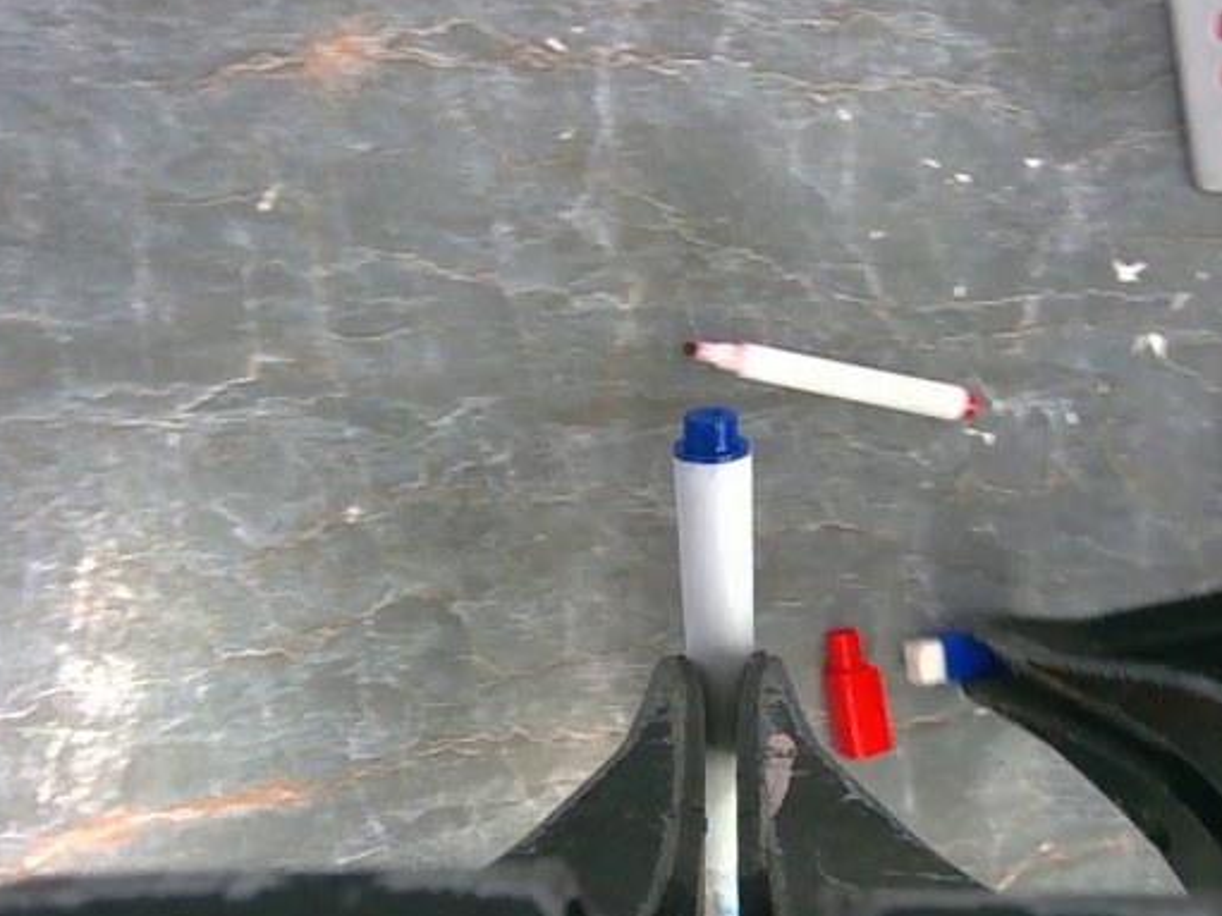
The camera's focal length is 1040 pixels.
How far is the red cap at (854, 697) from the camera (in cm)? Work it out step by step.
Real span ≈ 3.5 cm
Opposite edges: (843, 627), (865, 756)
Span in the image = √((865 − 843)² + (756 − 627)²) = 131 px
Distance from the camera = focal length × real span / span in the image = 1040 × 3.5 / 131 = 27.8 cm
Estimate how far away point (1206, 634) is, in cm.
25.0
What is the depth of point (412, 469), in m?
0.240
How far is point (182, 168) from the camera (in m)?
0.221
